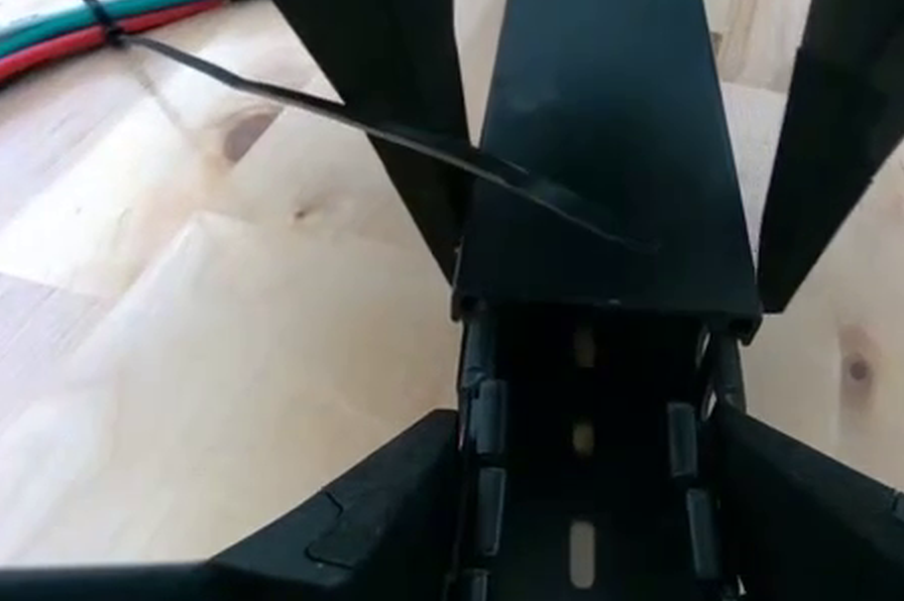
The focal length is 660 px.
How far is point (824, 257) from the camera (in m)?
0.179
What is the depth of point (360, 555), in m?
0.061
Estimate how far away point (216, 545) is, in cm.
12.9
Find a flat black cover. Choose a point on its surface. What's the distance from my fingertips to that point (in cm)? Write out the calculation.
Where the fingertips would meet: pixel (594, 445), depth: about 11.0 cm
Flat black cover: pixel (600, 144), depth: about 12.3 cm
Ahead = object depth - fingertip depth = 12.3 - 11.0 = 1.3 cm
Right of the fingertips: about 0.2 cm
Down from the fingertips: about -5.4 cm
Total distance = sqrt(ahead^2 + right^2 + down^2) = sqrt(1.3^2 + 0.2^2 + (-5.4)^2) = 5.6 cm
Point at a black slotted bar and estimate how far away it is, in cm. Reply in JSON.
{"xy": [580, 547], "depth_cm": 9.1}
